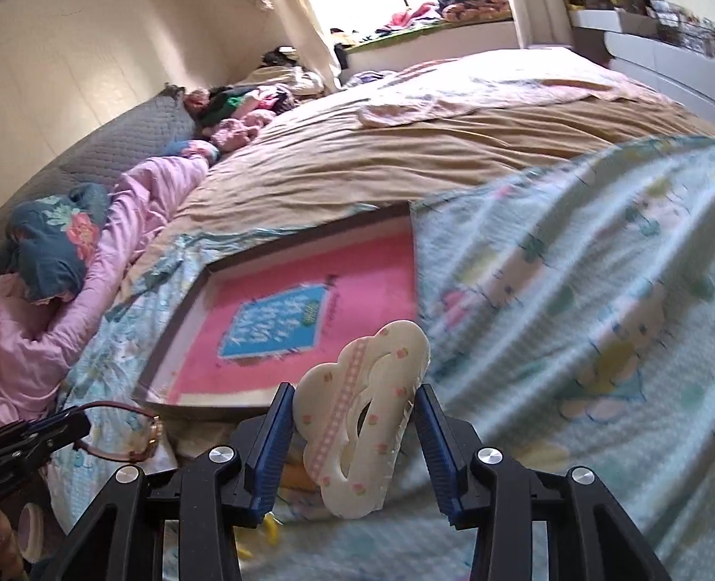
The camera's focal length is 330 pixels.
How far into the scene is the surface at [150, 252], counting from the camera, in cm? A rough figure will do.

About 81 cm from the camera.

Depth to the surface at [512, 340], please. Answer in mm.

I'd say 206 mm.

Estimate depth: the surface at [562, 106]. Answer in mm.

477 mm, roughly.

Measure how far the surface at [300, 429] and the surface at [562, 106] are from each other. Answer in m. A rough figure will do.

Straight line: 0.70 m.

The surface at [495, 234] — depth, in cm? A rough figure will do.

29 cm.

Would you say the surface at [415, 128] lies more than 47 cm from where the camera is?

yes

